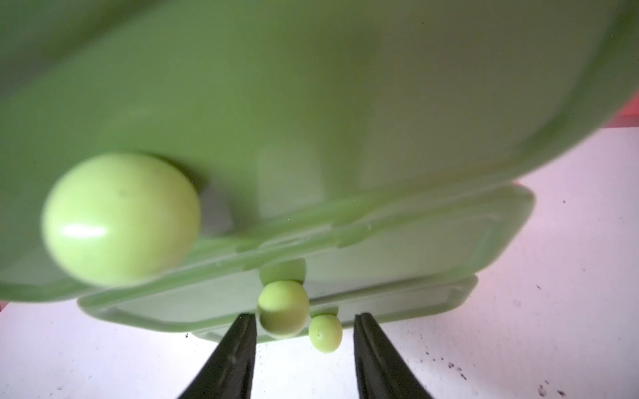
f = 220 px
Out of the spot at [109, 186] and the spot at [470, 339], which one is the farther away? The spot at [470, 339].
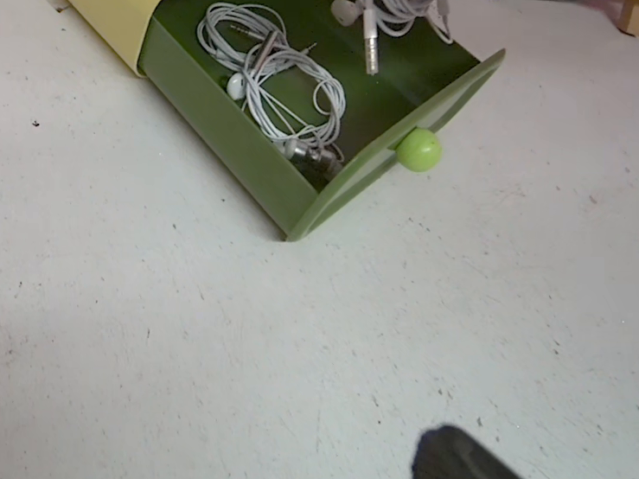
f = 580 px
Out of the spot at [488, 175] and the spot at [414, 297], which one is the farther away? The spot at [488, 175].
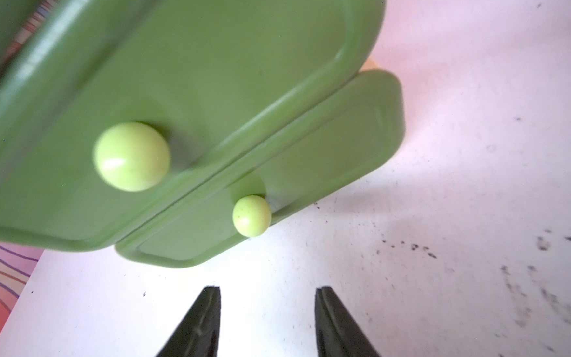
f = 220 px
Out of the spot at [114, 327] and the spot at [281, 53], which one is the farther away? The spot at [114, 327].
